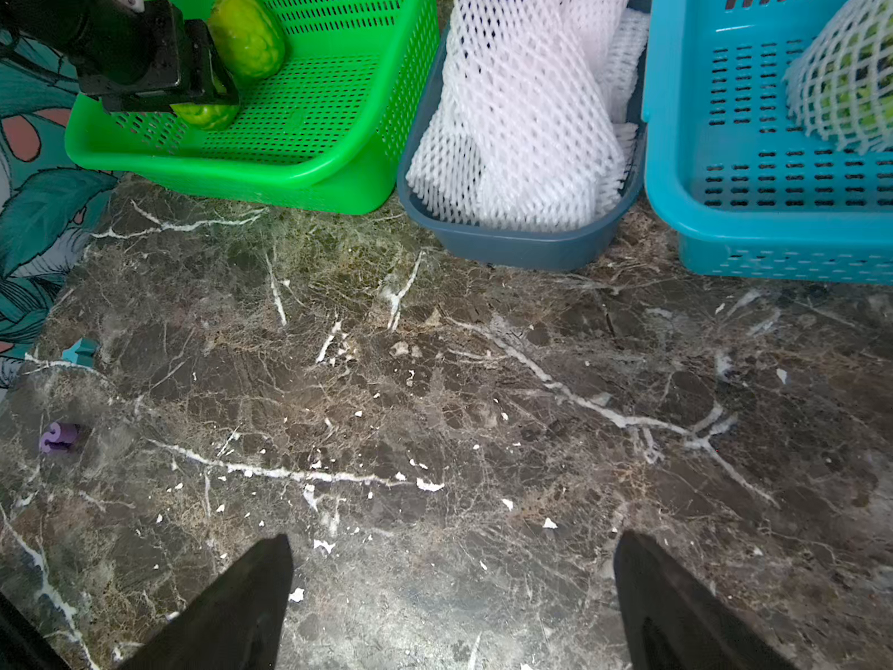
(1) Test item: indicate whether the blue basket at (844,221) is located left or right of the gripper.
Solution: Right
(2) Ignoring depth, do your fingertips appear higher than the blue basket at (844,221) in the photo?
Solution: No
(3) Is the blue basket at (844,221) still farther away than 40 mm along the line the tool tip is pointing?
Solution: Yes
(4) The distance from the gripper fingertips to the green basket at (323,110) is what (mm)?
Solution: Around 446 mm
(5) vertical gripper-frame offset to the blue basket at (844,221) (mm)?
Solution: Up: 63 mm
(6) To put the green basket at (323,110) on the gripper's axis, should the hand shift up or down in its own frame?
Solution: Up
